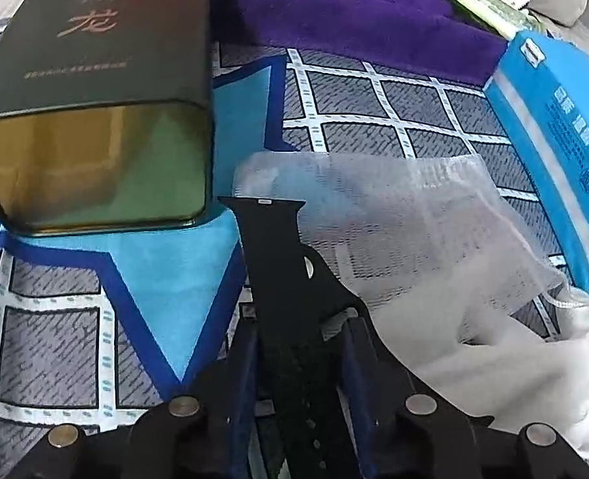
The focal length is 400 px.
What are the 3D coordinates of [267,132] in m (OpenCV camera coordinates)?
(-0.012, -0.047, 0.172)

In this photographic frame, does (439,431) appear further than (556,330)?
No

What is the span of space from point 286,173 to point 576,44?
450 millimetres

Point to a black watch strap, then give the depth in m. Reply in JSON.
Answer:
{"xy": [300, 389], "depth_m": 0.101}

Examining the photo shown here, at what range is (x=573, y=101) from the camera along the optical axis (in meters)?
0.152

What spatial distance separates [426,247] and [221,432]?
0.113 metres

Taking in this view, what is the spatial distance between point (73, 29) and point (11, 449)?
0.426ft

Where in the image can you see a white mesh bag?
[410,219]

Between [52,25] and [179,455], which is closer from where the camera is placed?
[179,455]

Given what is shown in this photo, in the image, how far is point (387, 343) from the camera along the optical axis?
0.421 feet

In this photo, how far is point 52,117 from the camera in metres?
0.085

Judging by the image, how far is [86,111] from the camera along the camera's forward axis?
8.7 centimetres

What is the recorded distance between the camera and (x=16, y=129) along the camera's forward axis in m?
0.085

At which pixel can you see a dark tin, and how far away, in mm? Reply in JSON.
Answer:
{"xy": [98, 88], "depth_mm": 88}

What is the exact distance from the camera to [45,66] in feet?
0.291

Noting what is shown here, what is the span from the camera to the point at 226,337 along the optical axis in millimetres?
122

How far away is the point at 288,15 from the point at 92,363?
184 mm

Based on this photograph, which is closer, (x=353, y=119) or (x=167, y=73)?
(x=167, y=73)

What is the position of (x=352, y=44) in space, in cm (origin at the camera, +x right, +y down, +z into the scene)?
(3.2, -10.8, 20.2)

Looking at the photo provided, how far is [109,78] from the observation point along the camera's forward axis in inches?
3.55
